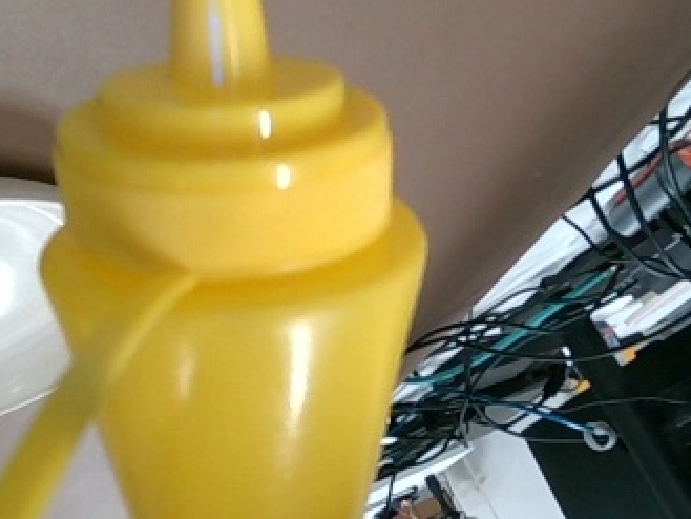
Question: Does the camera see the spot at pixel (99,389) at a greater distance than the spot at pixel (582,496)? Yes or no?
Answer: No.

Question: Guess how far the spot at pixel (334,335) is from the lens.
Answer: Approx. 8.0 cm.

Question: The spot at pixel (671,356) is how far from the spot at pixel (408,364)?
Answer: Approx. 44.1 cm.

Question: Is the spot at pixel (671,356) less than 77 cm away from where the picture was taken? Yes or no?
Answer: No.

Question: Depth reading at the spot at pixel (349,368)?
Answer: Approx. 8.3 cm.

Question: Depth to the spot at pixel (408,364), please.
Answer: Approx. 86.6 cm.

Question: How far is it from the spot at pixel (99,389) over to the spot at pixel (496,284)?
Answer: Approx. 74.3 cm.

